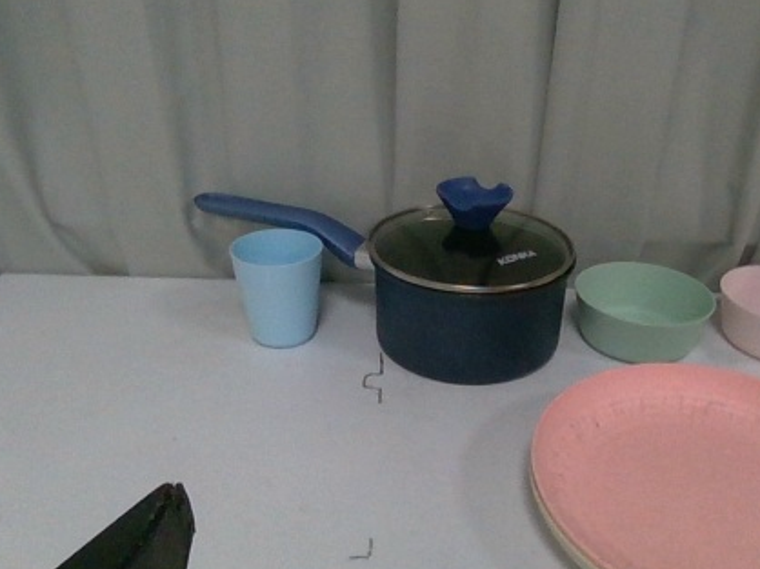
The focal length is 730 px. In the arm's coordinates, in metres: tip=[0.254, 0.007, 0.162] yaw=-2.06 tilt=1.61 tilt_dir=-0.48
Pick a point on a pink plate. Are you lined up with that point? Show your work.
Pink plate: pixel (668, 464)
Spot straight below the gripper: below the picture
Offset right in the picture ≈ 0.176 m
Offset up in the picture ≈ 0.312 m
Picture right, in the arm's axes = (cos(yaw), sin(yaw)) = (cos(-2.06), sin(-2.06)) = (-0.470, -0.883)
Picture up, in the arm's axes = (-sin(yaw), cos(yaw)) = (0.883, -0.470)
Move = offset right × picture right + offset up × picture up = 0.176 × (-0.470, -0.883) + 0.312 × (0.883, -0.470) = (0.193, -0.302) m
Goal = tip + move = (0.254, 0.007) + (0.193, -0.302) = (0.447, -0.295) m
Distance to move = √(0.193² + (-0.302)²) = 0.358 m
Lined up (within 0.02 m)? 0.358 ≥ 0.02, so no
